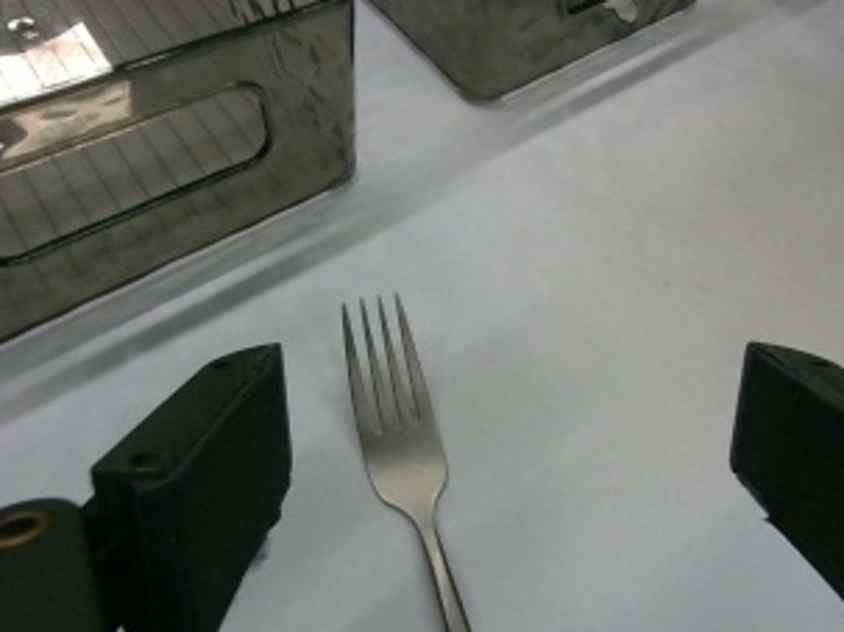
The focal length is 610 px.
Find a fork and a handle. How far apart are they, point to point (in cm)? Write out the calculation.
Fork: pixel (394, 410), depth ≈ 18.8 cm
Handle: pixel (458, 630), depth ≈ 16.2 cm
Gap in the image plane ≈ 6.0 cm
Depth gap = 18.8 - 16.2 = 2.6 cm
Straight-line distance = √(gap in the image plane² + depth gap²) = √(6.0² + 2.6²) = 6.5 cm
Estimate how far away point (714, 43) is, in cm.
29.3
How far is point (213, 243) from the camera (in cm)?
20.3
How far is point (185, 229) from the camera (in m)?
0.189
